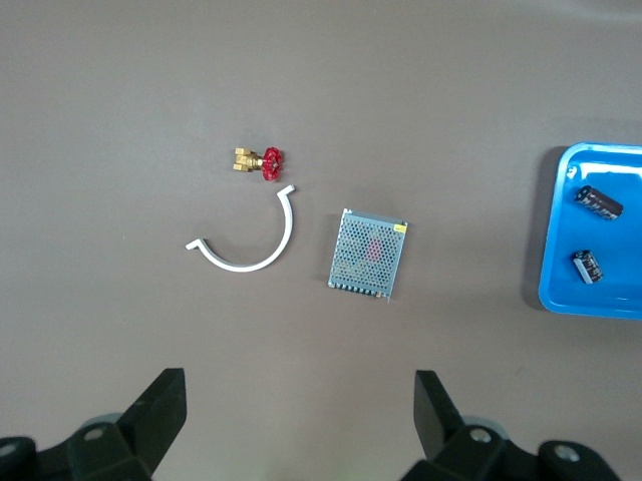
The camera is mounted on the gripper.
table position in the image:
column 300, row 387
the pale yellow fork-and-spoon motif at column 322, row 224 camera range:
Pale yellow fork-and-spoon motif not found.
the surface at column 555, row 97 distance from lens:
59.3 cm.
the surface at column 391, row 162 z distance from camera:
61.7 cm.
